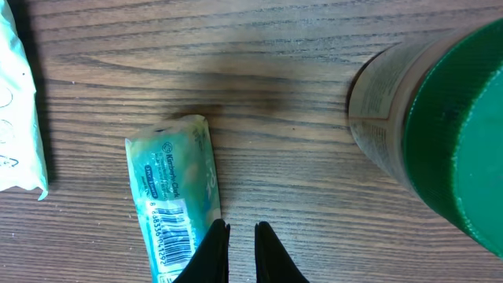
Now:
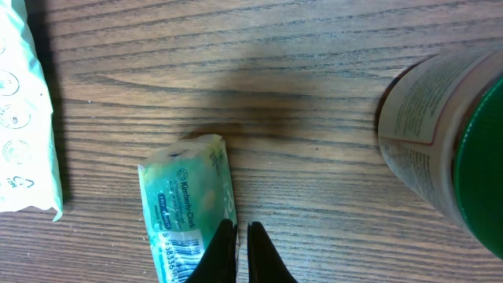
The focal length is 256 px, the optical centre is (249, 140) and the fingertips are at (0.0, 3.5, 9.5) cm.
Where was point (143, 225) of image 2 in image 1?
[129, 203]
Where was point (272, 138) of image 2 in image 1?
[252, 119]
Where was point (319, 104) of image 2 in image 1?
[296, 87]
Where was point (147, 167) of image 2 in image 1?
[134, 141]
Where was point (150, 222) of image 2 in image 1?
[137, 192]
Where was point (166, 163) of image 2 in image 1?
[152, 138]
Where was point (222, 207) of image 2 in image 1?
[204, 180]
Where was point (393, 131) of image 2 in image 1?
[360, 111]
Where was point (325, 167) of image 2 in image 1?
[301, 146]
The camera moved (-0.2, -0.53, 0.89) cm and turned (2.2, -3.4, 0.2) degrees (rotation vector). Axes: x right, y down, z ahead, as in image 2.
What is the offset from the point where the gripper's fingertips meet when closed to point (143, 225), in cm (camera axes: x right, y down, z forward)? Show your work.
In image 1: (129, 203)
Lens distortion: small
Corrected for the turn = (129, 203) rotated by (-2.2, 3.4, -0.2) degrees = (146, 212)
Shift in y = 212 - 225 = -13 px
Pixels from centre = 212 - 140 = 72 px
Depth = (focal length × move down - pixels from centre × move ahead) / shift = (256 × (-0.53) - 72 × 0.89) / (-13) = (-135.68 - 64.08) / (-13) = -199.76 / (-13) = 15.4 cm
Right of the camera = (x - centre x) × depth / focal length = (143 - 249) × 15.4 / 256 = -6.4 cm
Down from the camera = (y - centre y) × depth / focal length = (225 - 140) × 15.4 / 256 = 5.1 cm
Offset = (right, down, depth) - fingertips = (-6.4, 5.1, 15.4) - (0.0, 3.5, 9.5) = (-6.4, 1.6, 5.9) cm
Between the fingers? no
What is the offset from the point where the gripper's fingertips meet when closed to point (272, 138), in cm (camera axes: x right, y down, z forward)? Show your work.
In image 1: (252, 119)
Lens distortion: small
Corrected for the turn = (252, 119) rotated by (-2.2, 3.4, -0.2) degrees = (267, 129)
Shift in y = 129 - 138 = -9 px, too small to triangulate
Depth by eye ≈ 13.6 cm
Right of the camera = (x - centre x) × depth / focal length = (272 - 249) × 13.6 / 256 = 1.2 cm
Down from the camera = (y - centre y) × depth / focal length = (138 - 140) × 13.6 / 256 = -0.1 cm
Offset = (right, down, depth) - fingertips = (1.2, -0.1, 13.6) - (0.0, 3.5, 9.5) = (1.2, -3.6, 4.1) cm
Between the fingers? no
